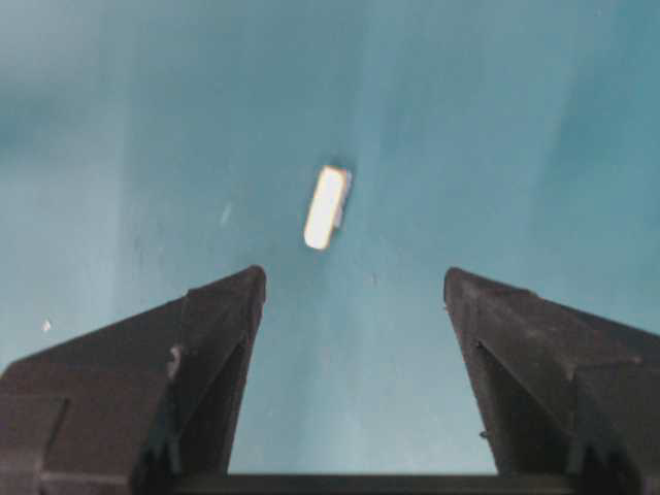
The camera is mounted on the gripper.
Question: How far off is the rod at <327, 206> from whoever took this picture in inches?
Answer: 8.2 in

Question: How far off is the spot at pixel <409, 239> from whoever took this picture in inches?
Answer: 8.6 in

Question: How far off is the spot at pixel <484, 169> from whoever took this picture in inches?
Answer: 8.5 in

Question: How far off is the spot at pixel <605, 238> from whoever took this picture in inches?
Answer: 8.8 in

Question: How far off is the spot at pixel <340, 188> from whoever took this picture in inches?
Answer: 8.2 in

